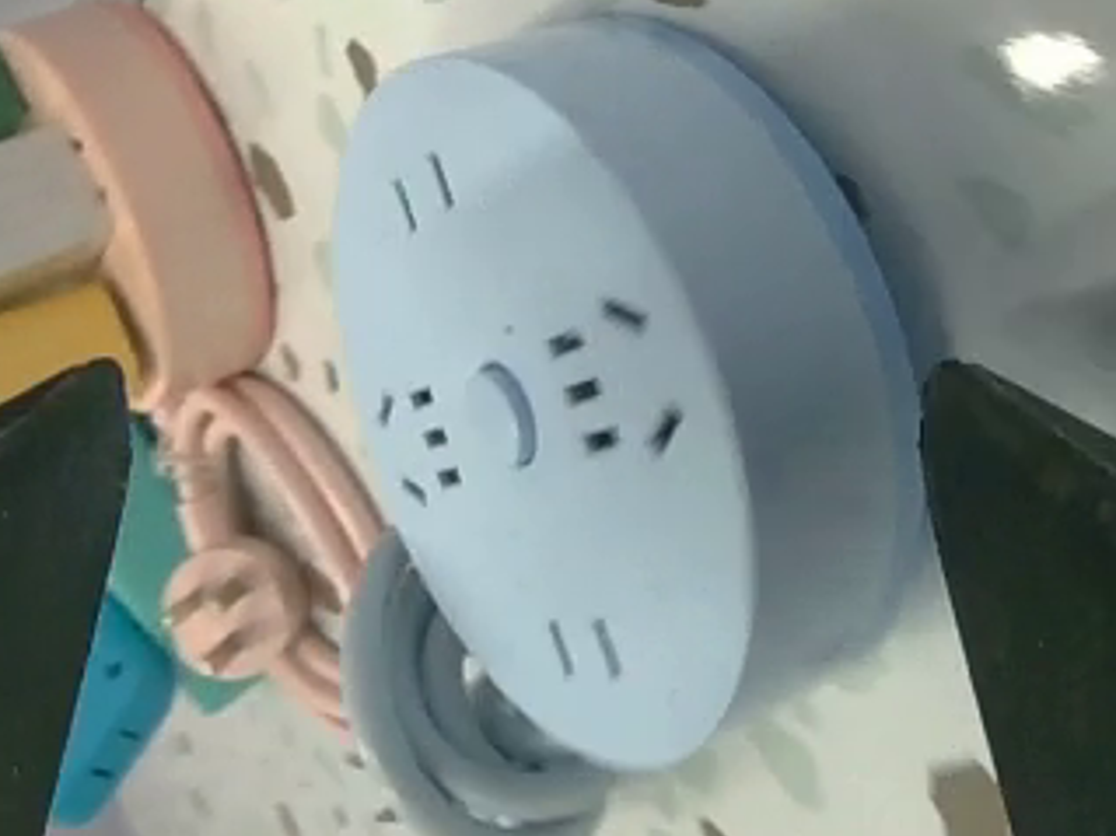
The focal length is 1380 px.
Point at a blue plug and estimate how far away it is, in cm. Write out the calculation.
Pixel: (124, 704)
Edges: (92, 818), (142, 633)
Apparent span = √((142 − 92)² + (818 − 633)²) = 192 px
Real span ≈ 5.3 cm
Depth = focal length × real span ÷ apparent span = 1380 × 5.3 ÷ 192 = 38.1 cm
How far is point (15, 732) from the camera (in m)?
0.117
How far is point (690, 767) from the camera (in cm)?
25.0
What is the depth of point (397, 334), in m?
0.204
